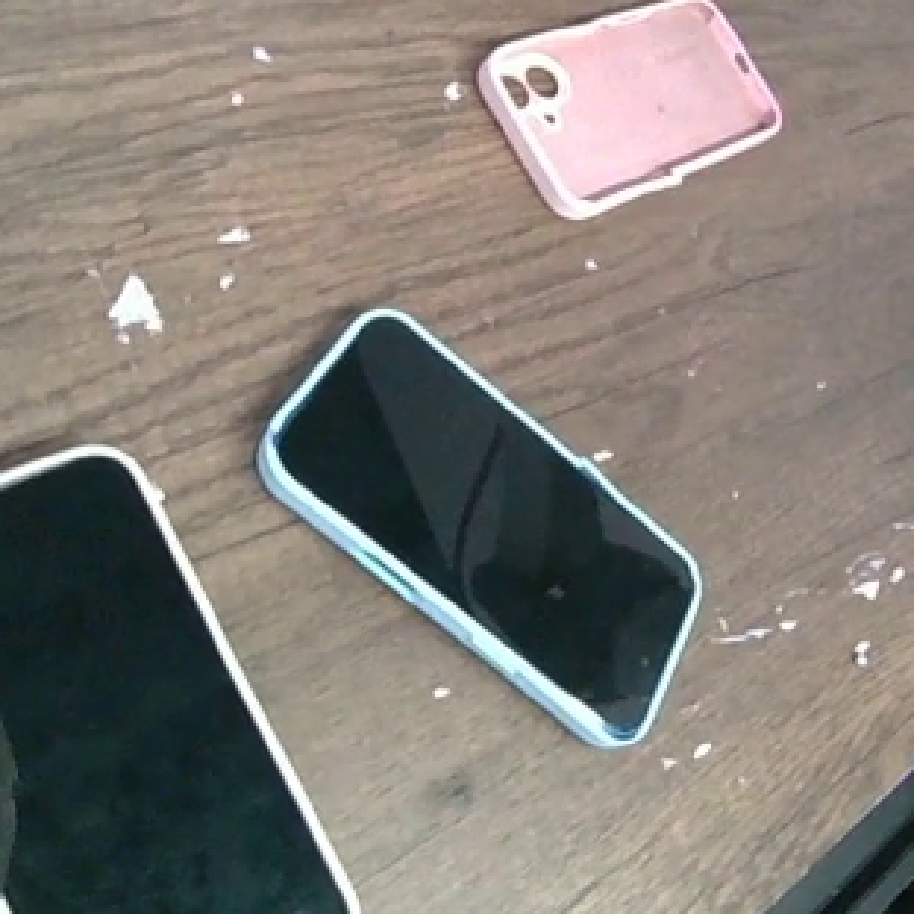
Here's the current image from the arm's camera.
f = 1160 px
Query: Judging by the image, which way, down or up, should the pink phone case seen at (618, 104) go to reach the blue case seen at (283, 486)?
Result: down
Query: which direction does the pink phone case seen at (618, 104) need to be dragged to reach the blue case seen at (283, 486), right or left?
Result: left
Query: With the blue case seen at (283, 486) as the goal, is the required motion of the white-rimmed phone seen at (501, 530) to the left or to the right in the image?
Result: left
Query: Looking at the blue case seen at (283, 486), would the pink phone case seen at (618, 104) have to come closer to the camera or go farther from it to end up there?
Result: closer
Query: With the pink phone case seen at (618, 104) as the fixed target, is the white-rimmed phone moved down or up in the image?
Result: up
